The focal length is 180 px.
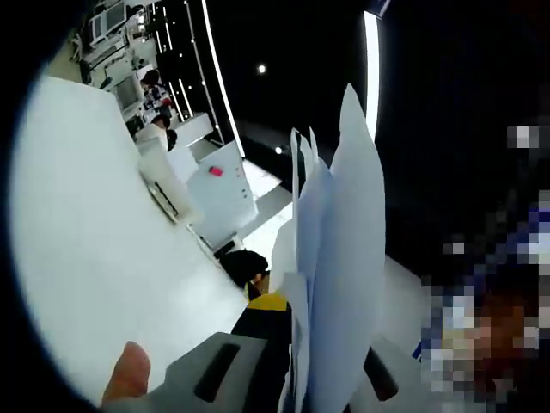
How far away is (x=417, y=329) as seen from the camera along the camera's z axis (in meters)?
1.76

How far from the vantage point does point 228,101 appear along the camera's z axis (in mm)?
3548

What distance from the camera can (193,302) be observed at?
1.148 feet

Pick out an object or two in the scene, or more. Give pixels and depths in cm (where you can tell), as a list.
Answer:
- white table (94, 258)
- white printer (168, 184): 70.2 cm

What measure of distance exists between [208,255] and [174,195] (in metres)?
0.55

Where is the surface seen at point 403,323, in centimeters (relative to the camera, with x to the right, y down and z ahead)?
(167.8, 172.5, 189.4)

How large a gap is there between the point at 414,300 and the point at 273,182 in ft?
12.85

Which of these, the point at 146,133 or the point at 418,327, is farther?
the point at 418,327

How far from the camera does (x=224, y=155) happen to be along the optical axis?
1216 mm

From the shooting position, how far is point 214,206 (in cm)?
141.1

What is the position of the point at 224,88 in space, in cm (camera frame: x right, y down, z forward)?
(-151.1, -274.1, 333.0)

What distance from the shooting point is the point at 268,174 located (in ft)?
15.26

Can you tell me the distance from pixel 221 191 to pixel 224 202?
129 mm

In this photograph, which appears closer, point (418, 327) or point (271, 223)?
point (418, 327)

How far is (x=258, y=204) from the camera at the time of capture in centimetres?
398.8

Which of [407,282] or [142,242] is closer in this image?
[142,242]

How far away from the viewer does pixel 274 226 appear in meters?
3.56

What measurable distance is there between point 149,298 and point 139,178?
0.55 meters
